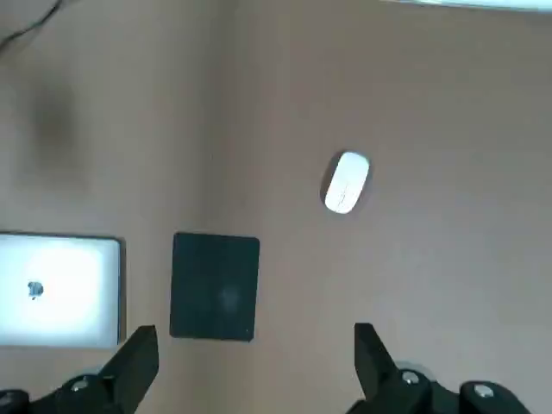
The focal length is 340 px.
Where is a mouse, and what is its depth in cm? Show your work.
Pixel: (347, 181)
Endpoints: (335, 211), (358, 153)
Apparent span = √((358 − 335)² + (211 − 153)²) = 62 px
True span ≈ 11.4 cm
Distance = focal length × true span / apparent span = 340 × 11.4 / 62 = 62.5 cm
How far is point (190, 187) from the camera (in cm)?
62.2
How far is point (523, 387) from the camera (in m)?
0.672
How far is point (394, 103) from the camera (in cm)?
61.7
